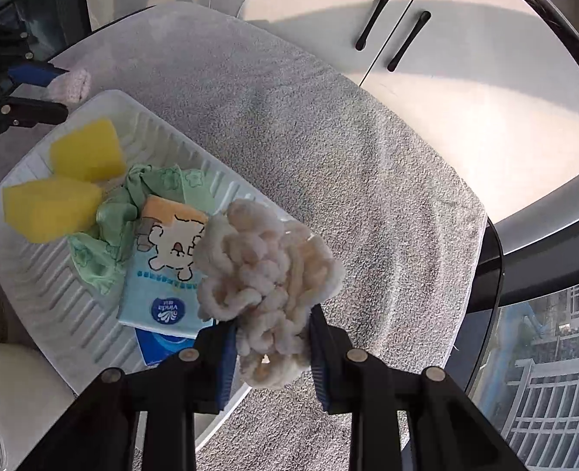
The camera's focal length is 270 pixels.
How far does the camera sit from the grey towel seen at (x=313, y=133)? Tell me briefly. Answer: In this image, the depth of the grey towel seen at (x=313, y=133) is roughly 27.3 cm.
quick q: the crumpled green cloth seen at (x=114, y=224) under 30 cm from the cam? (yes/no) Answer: yes
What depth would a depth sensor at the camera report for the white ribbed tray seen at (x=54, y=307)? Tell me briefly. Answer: Looking through the camera, the white ribbed tray seen at (x=54, y=307) is about 14.3 cm away.
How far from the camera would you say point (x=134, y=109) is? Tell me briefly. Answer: The range from the camera to point (x=134, y=109) is 19.2 cm.
